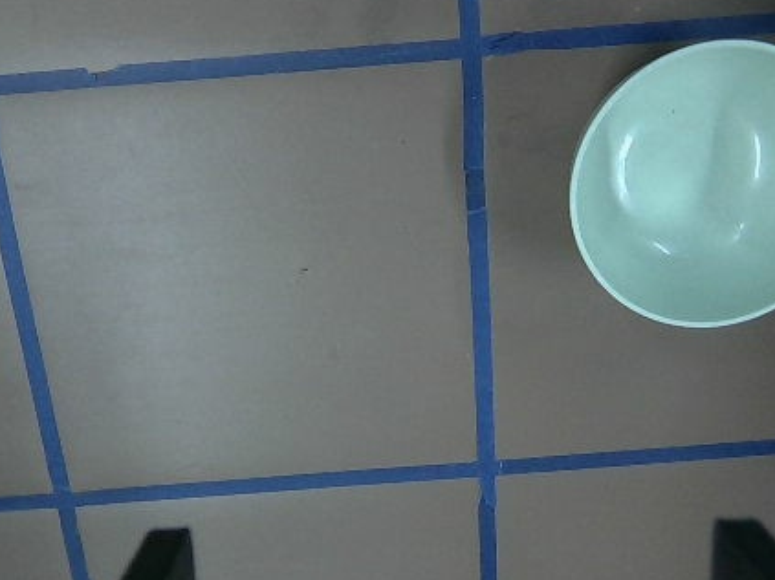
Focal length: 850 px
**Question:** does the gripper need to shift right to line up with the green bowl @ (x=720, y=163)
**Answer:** Yes.

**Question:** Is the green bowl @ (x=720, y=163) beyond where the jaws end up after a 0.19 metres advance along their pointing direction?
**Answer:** Yes.

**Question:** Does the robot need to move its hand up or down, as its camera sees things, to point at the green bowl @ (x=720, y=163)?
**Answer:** Up.

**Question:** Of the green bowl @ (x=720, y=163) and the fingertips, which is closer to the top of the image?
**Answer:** The green bowl @ (x=720, y=163).

